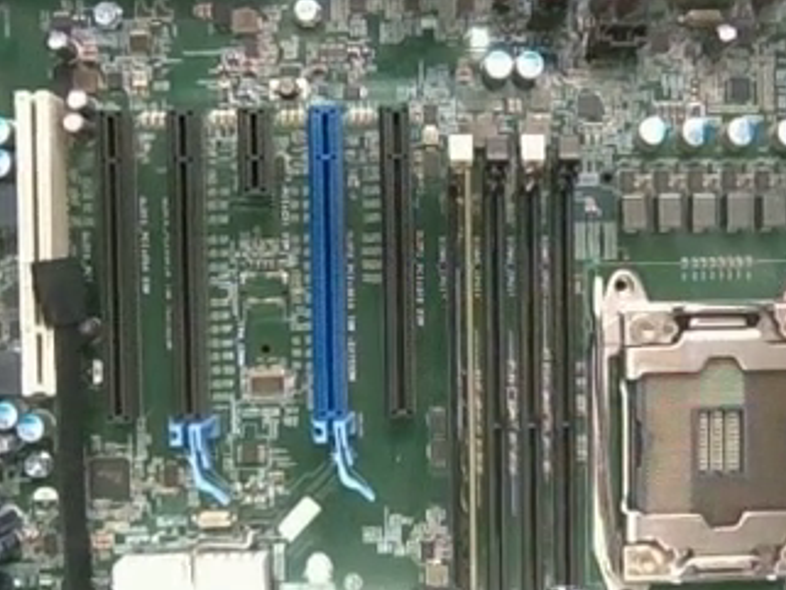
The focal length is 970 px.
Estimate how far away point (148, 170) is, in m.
0.286
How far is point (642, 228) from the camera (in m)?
0.287
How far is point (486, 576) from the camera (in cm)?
29.1
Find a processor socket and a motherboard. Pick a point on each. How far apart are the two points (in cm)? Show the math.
Processor socket: pixel (716, 424), depth ≈ 29.2 cm
Motherboard: pixel (481, 255), depth ≈ 28.8 cm
Gap in the image plane ≈ 8.8 cm
Depth gap = 29.2 - 28.8 = 0.4 cm
Total distance = sqrt(gap in the image plane^2 + depth gap^2) = sqrt(8.8^2 + 0.4^2) = 8.8 cm
